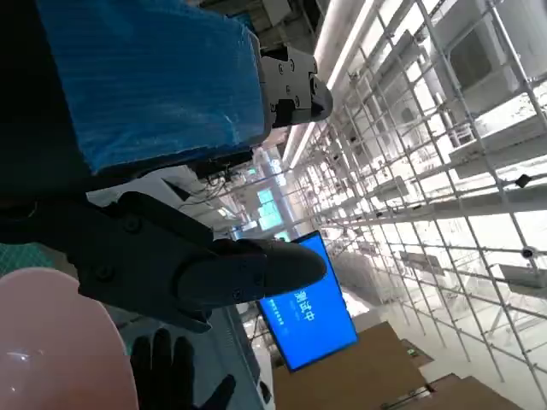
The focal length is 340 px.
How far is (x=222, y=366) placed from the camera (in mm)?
1089

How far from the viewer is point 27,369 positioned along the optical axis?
0.295m

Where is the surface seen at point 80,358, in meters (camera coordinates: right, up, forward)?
(-0.186, -0.147, 0.323)

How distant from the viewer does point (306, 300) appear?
4.714 feet

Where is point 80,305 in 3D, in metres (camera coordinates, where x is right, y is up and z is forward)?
(-0.174, -0.089, 0.302)

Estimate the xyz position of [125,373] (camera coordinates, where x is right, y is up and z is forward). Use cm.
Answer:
(-14.7, -16.7, 33.3)

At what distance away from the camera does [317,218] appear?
253.37 inches

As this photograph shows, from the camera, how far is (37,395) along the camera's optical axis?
0.986ft

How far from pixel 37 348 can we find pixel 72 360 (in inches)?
1.43

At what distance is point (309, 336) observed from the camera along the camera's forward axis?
4.703ft

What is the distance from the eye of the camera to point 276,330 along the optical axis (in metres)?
1.417

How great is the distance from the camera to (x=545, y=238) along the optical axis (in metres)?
2.725

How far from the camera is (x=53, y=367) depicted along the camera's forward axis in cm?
31.1
